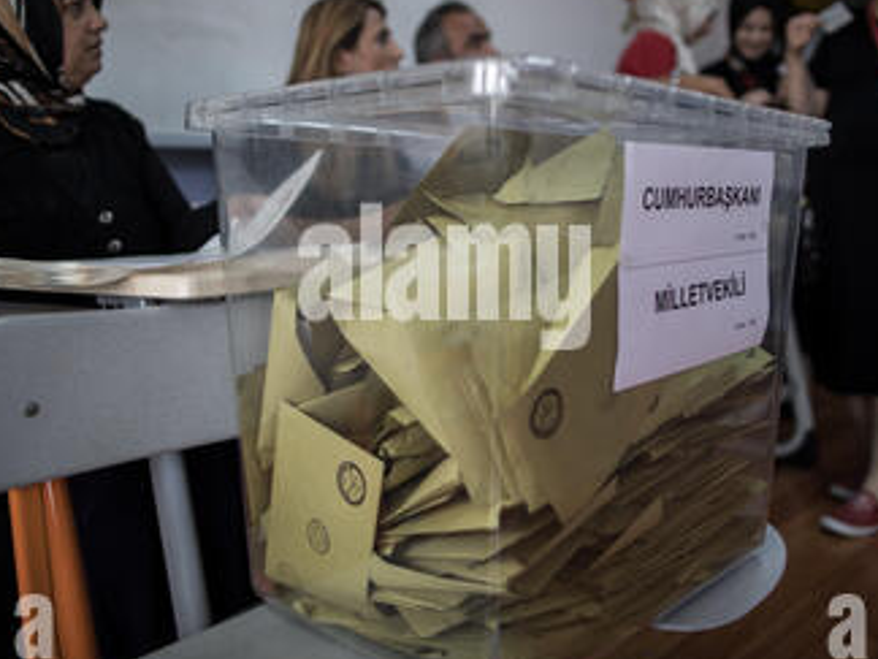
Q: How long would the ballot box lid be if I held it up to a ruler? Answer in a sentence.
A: Along its longest axis, the ballot box lid measures 52.7 cm.
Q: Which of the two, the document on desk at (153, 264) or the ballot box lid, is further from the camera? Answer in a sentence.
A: Of the two, the document on desk at (153, 264) and the ballot box lid, the farther is the document on desk.
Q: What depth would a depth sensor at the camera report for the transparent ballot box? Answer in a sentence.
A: Relative to the camera, the transparent ballot box sits at a depth of 78.5 cm.
